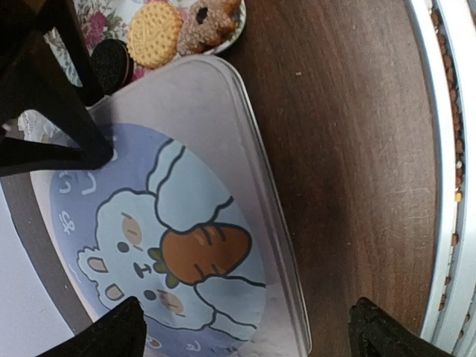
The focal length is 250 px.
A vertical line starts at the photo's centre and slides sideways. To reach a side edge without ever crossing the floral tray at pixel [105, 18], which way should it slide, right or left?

Right.

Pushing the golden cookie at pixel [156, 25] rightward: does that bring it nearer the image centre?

Yes.

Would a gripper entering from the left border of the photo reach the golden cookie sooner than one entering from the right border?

Yes.

